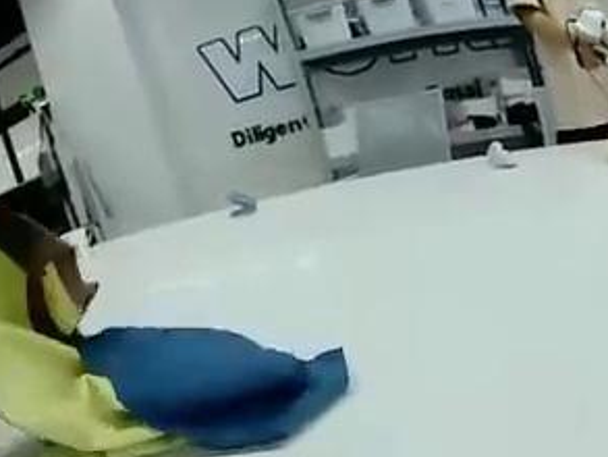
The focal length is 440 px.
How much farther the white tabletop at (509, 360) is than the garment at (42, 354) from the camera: 0.05 m.
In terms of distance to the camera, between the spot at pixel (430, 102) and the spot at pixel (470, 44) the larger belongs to the spot at pixel (470, 44).
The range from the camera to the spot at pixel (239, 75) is 2.74 m.
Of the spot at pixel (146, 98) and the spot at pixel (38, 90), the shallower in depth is the spot at pixel (146, 98).
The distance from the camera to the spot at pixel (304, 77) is 2.10 m.
